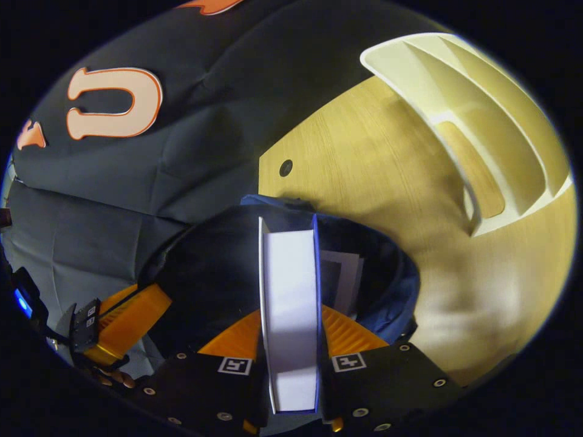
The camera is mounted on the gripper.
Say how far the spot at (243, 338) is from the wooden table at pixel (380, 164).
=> That's roughly 34.7 centimeters.
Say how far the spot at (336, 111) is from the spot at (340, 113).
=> That's roughly 2.1 centimeters.
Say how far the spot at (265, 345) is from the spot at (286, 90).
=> That's roughly 50.2 centimeters.
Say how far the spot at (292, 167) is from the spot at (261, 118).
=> That's roughly 17.7 centimeters.
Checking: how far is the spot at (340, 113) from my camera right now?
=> Somewhere near 40.5 centimeters.
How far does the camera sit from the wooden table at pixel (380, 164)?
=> Roughly 31.1 centimeters.
